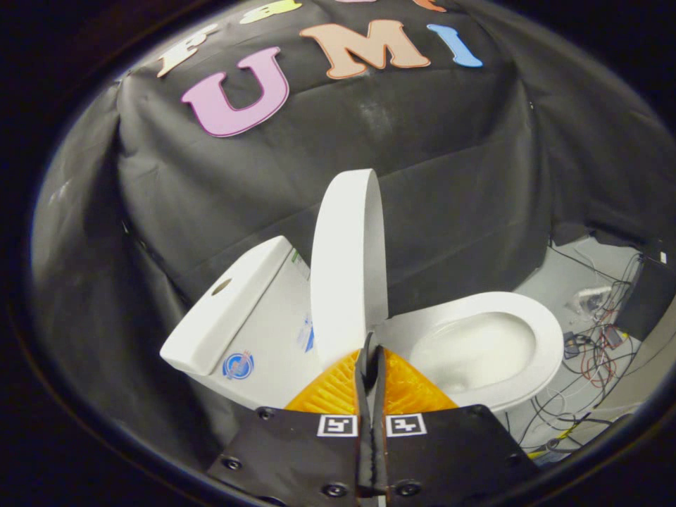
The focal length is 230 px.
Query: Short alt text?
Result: Gripper in front of a white toilet
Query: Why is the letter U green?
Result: The letter U isn't green; it is pinkish purple.
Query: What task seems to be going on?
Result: Possibly moving the toilet lid or seat
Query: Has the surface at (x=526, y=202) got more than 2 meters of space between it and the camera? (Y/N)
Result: N
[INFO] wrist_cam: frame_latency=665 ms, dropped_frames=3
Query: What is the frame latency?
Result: The frame latency is 665 ms.
